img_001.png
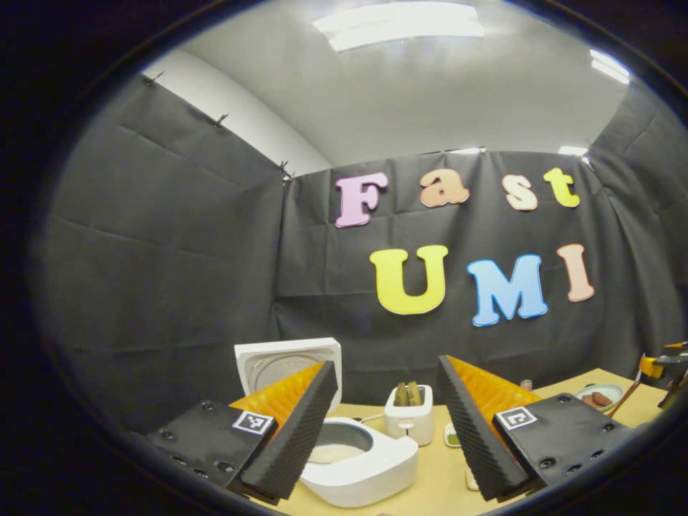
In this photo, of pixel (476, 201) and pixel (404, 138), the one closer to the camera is pixel (476, 201).
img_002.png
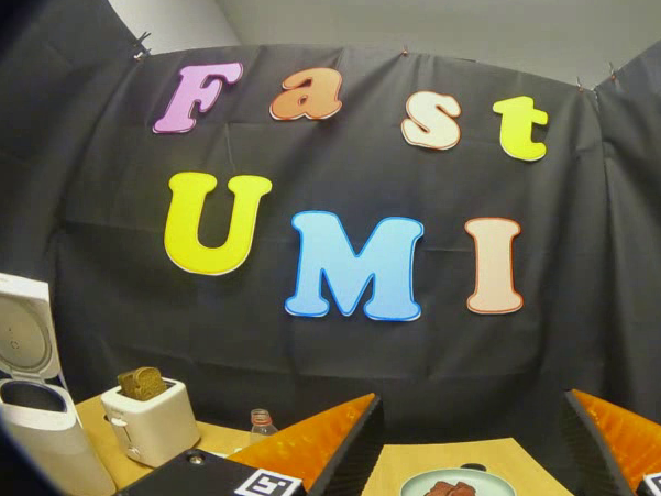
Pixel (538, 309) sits 844 millimeters from the camera.
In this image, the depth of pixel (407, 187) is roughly 995 millimeters.
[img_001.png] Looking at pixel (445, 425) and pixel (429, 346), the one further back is pixel (429, 346).
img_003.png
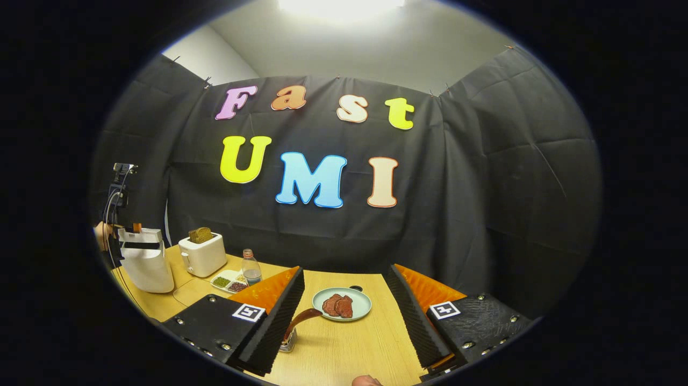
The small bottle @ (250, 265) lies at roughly 424 millimeters from the camera.
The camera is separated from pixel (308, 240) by 880 millimeters.
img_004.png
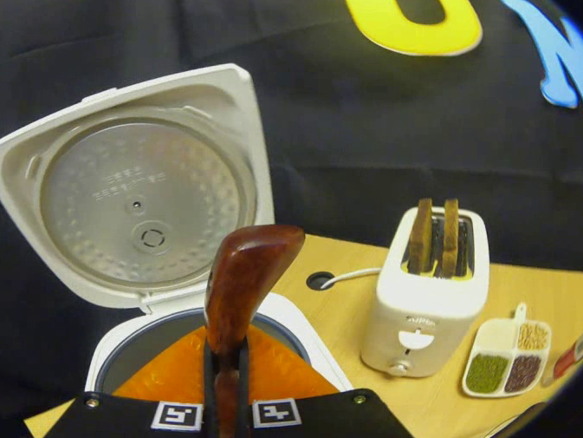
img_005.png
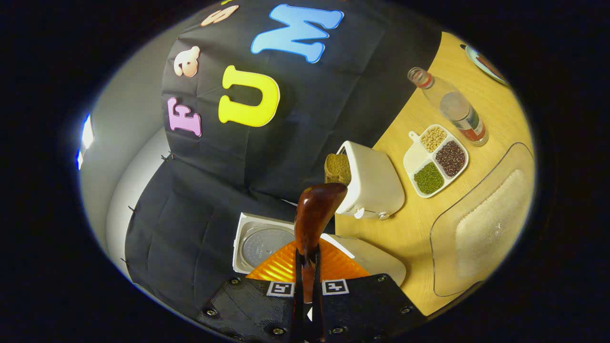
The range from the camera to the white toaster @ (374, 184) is 322 millimeters.
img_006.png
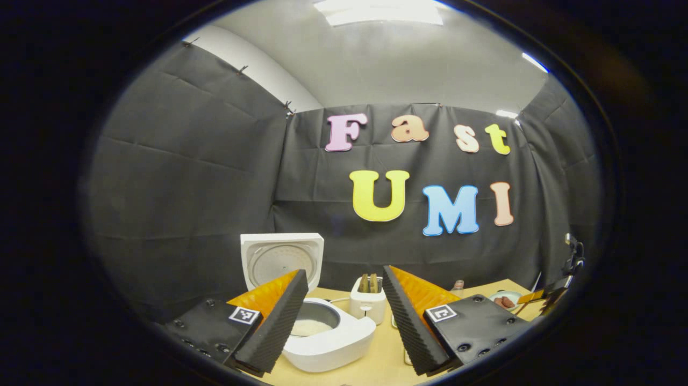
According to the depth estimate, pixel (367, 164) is 1032 millimeters from the camera.
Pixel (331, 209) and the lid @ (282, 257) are 593 millimeters apart.
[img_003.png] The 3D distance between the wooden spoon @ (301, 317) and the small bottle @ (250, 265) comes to 275 millimeters.
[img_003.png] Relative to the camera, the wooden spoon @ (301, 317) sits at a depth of 244 millimeters.
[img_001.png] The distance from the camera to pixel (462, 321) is 824 millimeters.
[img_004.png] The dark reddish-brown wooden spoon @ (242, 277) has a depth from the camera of 82 millimeters.
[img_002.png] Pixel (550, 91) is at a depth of 1040 millimeters.
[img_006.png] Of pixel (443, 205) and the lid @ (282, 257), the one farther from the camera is pixel (443, 205).
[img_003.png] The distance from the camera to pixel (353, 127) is 946 millimeters.
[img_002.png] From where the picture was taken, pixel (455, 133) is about 1024 millimeters away.
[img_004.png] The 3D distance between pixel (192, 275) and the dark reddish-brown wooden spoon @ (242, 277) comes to 214 millimeters.
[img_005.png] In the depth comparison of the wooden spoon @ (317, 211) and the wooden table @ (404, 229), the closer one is the wooden spoon.
